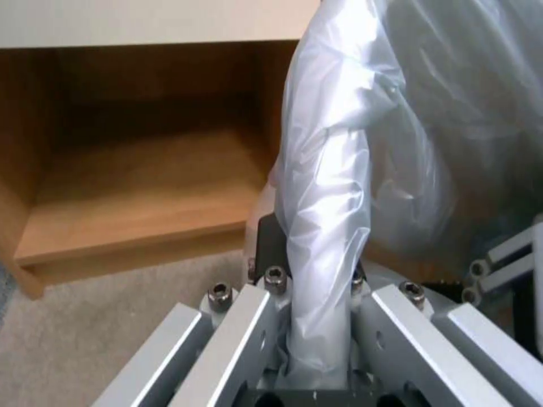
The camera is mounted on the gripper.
| the spot at pixel (200, 241) depth (millimetres) | 453 |
| depth offset the spot at pixel (198, 110) relative to the spot at pixel (249, 373) (millimetres) | 512 |
| viewer distance to the spot at pixel (134, 28) (millimetres) | 225 |
| range the spot at pixel (134, 28) to the spot at pixel (249, 373) (millimetres) | 232 |
| d_depth(the spot at pixel (227, 71), the spot at pixel (323, 343)) (millimetres) | 526 |
| depth of the spot at pixel (320, 348) (millimetres) | 90 |
